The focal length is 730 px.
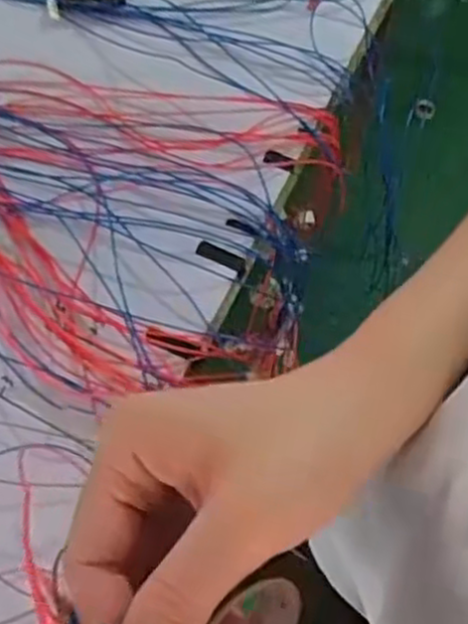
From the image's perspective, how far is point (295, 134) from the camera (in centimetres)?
72.7

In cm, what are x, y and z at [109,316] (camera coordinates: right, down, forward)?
(-11.2, 0.3, 66.6)

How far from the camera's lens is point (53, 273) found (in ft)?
2.25

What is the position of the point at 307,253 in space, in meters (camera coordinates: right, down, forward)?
(0.105, -0.083, 1.027)

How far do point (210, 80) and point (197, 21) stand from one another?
8.5 cm

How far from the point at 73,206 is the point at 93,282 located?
82 millimetres

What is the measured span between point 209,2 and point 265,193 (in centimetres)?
24.1

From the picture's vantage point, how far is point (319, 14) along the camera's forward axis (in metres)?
0.78

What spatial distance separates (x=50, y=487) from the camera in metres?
0.61

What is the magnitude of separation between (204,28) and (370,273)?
0.43 m

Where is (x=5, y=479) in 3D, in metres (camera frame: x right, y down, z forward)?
(-0.186, 0.136, 0.613)

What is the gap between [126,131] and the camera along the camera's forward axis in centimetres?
73.5

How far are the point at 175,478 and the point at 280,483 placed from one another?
0.03 meters

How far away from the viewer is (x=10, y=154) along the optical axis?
28.25 inches

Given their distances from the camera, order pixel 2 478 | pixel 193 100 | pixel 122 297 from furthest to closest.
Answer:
pixel 193 100
pixel 122 297
pixel 2 478

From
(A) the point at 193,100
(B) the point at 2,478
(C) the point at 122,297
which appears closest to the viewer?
(B) the point at 2,478

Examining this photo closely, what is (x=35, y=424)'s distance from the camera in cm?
63.8

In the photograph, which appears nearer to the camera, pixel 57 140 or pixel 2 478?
pixel 2 478

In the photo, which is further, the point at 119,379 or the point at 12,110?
the point at 12,110

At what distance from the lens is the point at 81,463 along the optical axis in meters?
0.62

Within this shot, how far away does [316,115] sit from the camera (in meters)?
0.74

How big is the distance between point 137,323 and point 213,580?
0.45 meters

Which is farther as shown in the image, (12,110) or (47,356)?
(12,110)
